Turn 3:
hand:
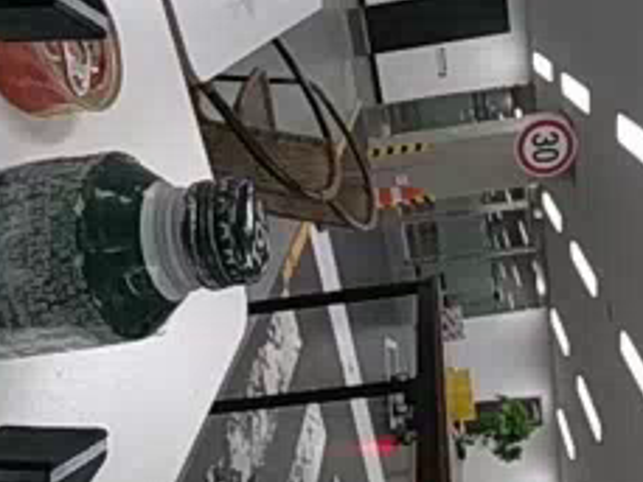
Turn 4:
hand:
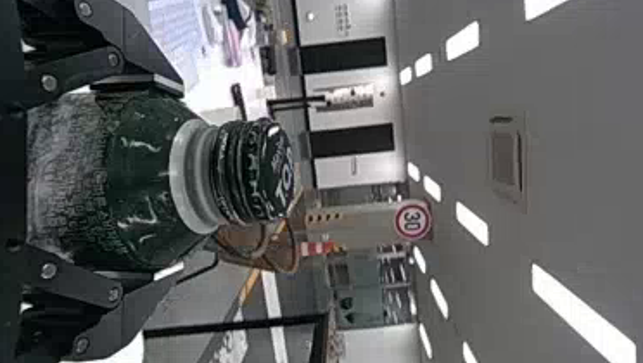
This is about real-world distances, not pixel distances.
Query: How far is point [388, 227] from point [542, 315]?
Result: 2.8m.
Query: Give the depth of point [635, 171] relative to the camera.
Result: 2.0m.
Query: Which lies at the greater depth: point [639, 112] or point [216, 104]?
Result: Point [639, 112].
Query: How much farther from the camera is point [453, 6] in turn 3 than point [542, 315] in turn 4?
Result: 4.6m.
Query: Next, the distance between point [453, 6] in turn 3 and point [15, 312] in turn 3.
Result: 8.5m.
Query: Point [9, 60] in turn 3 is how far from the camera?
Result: 0.3m.
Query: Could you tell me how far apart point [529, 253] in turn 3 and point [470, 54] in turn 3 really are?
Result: 3.1m.
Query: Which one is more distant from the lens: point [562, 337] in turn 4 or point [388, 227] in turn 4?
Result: Point [388, 227] in turn 4.
